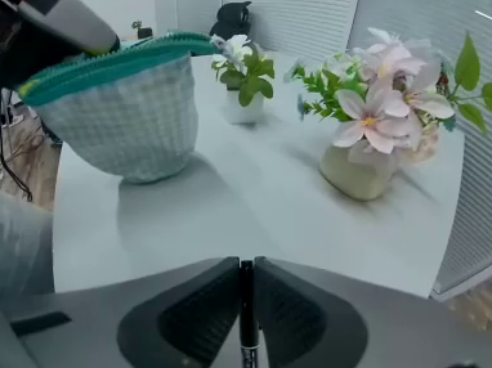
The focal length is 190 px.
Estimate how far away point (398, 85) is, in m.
0.135
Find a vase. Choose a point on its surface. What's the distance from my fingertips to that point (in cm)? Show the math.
Where the fingertips would meet: pixel (235, 254), depth ≈ 10.7 cm
Vase: pixel (237, 115), depth ≈ 34.6 cm
Forward = object depth − fingertip depth = 34.6 − 10.7 = 23.9 cm
Right of the fingertips ≈ -1.0 cm
Down from the fingertips ≈ -14.0 cm
Distance = √(forward² + right² + down²) = √(23.9² + (-1.0)² + (-14.0)²) = 27.7 cm
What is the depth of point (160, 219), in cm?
19.7
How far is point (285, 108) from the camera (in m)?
0.425
